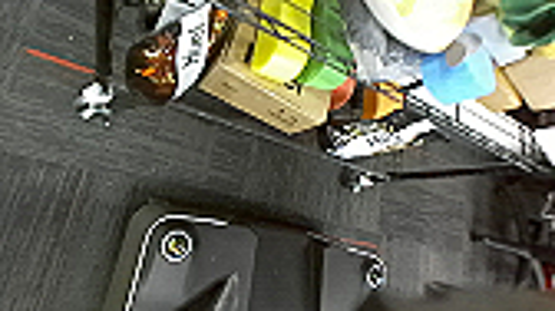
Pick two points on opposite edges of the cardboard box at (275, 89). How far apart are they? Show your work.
Real span ≈ 25.2 cm
Endpoints: (220, 53), (322, 121)
Span in pixels = sqrt((322 - 220)^2 + (121 - 53)^2) = 123 px
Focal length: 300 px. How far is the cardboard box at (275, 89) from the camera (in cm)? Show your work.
Distance from the camera = focal length * real span / span in pixels = 300 * 25.2 / 123 = 61.5 cm
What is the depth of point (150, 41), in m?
0.44
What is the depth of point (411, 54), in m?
0.40
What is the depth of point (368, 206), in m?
1.17
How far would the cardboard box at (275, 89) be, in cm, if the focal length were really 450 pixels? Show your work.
Distance from the camera = focal length * real span / span in pixels = 450 * 25.2 / 123 = 92.2 cm
